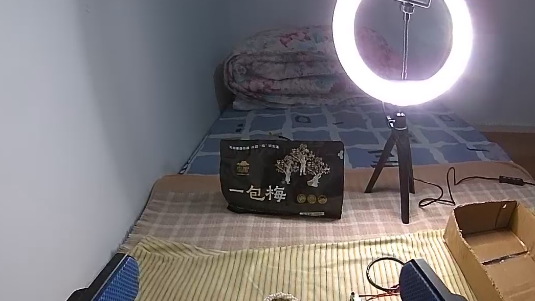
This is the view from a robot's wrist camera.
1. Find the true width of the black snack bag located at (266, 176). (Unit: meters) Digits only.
0.143
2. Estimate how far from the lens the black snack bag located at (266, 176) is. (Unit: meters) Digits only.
0.596
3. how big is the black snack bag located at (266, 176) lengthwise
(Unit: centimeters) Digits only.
23.8
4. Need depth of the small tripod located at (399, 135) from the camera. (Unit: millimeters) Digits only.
550
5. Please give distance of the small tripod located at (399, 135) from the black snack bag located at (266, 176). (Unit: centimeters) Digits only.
26.5
